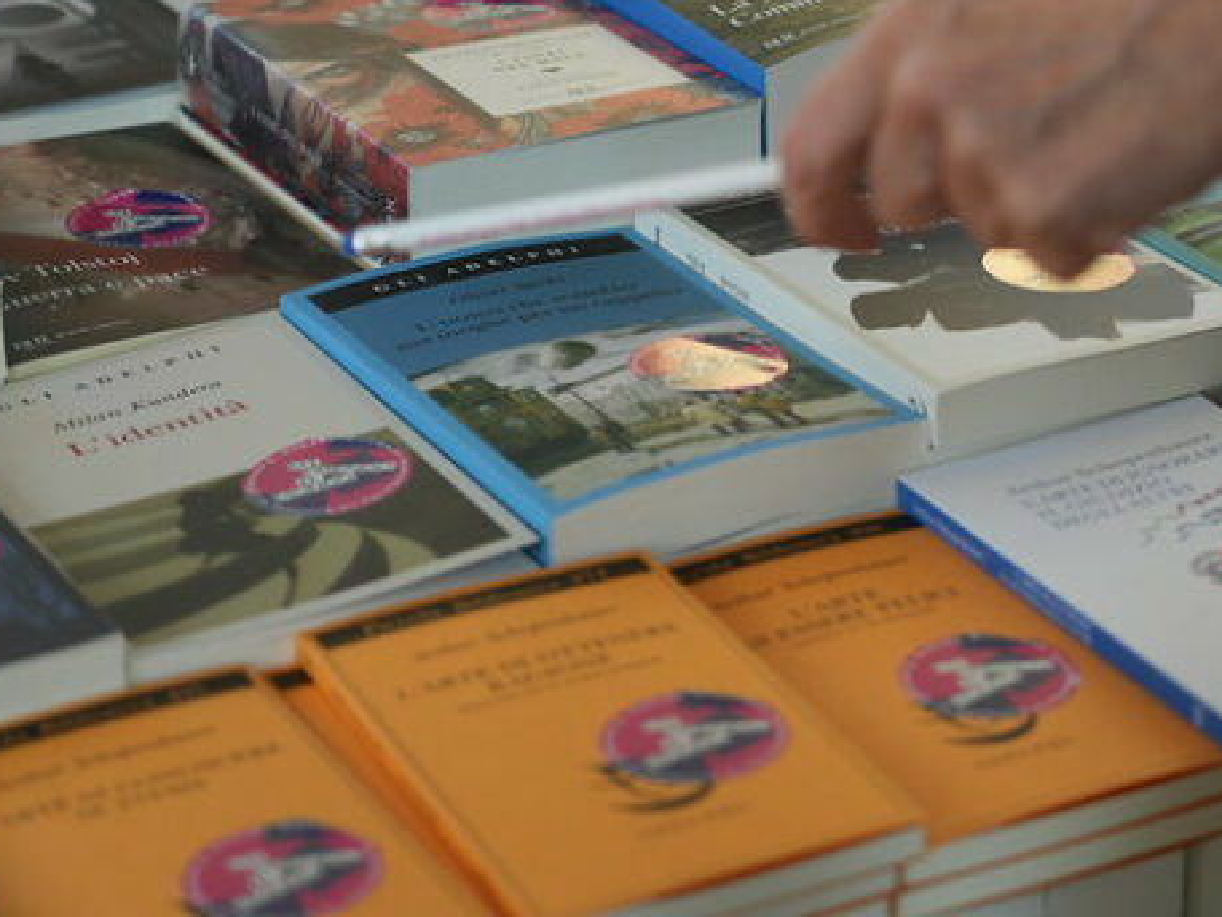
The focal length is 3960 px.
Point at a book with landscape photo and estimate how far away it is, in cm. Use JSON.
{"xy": [612, 395], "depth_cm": 116.7}
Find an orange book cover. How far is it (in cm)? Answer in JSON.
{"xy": [949, 674], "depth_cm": 107.9}
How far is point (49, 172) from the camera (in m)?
1.321
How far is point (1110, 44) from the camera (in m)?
0.959
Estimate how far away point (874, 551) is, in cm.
113.4
